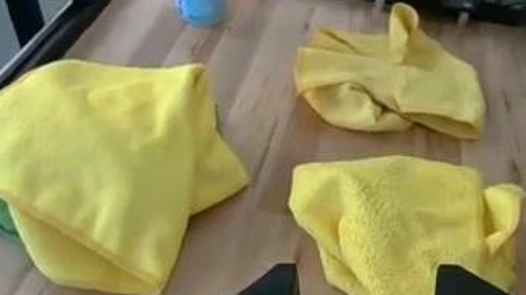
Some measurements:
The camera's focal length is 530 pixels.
1. If the robot was trying to centre the fuzzy yellow towel seen at (399, 214), did its aim overshoot to the right? Answer in JSON.
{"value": "no"}
2. The fuzzy yellow towel seen at (399, 214) would fall on which page of a book spread, left or right, if the image is printed mirrored? Answer in JSON.
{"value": "left"}
